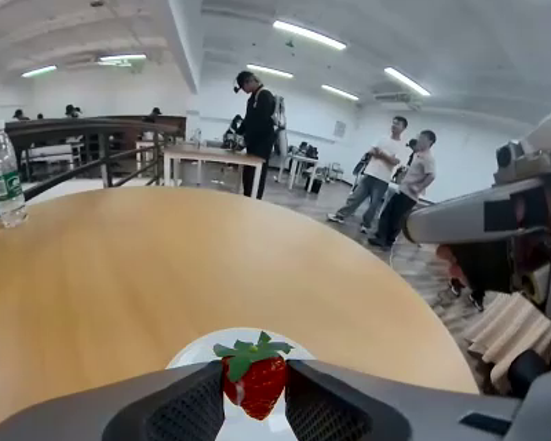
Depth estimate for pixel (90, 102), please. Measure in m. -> 3.95
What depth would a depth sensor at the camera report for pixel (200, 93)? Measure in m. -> 4.98
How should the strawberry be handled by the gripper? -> It should be held with gentle, even pressure to avoid crushing or dropping it.
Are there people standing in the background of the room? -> Yes, there are.
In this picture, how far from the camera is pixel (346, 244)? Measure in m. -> 0.48
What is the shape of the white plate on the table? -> The white plate appears to be round.
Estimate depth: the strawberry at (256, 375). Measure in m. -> 0.08
